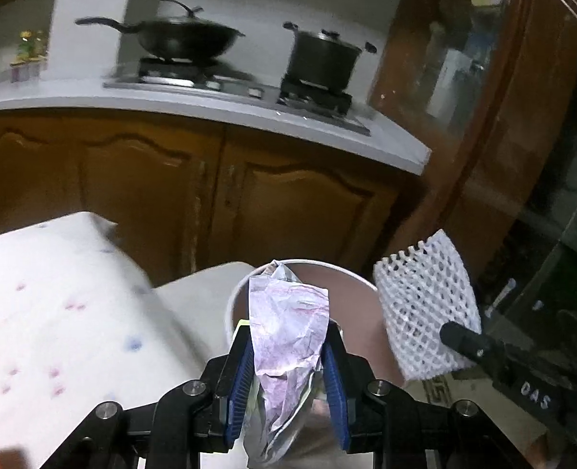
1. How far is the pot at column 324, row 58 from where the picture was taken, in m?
0.748 metres
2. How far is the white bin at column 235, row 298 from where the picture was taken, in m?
0.285 metres
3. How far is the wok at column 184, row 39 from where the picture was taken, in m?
0.677 metres
